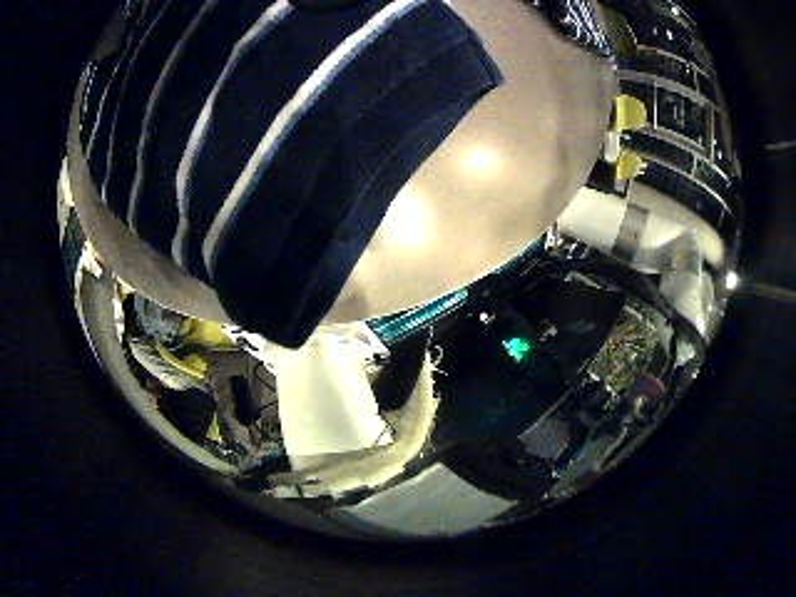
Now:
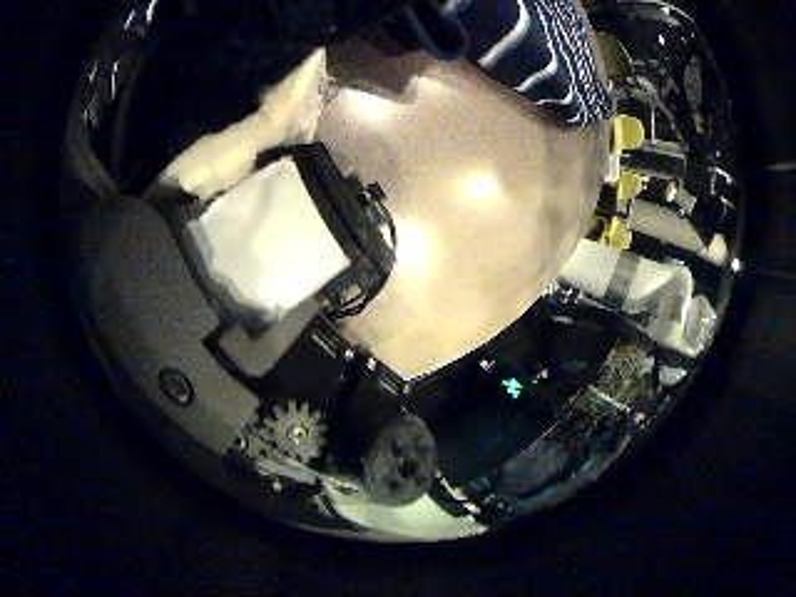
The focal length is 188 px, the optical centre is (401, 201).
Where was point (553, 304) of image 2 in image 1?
[556, 260]
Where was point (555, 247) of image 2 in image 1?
[565, 162]
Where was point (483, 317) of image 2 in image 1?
[487, 223]
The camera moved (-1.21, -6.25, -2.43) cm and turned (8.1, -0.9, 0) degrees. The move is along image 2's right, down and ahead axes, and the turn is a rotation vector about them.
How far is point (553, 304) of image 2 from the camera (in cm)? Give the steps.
Match in image 1: (556, 260)
Lens distortion: too large to triangulate
Estimated depth ≈ 28.9 cm
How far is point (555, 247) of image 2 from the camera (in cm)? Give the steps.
Match in image 1: (565, 162)
Lens distortion: too large to triangulate
Estimated depth ≈ 15.4 cm
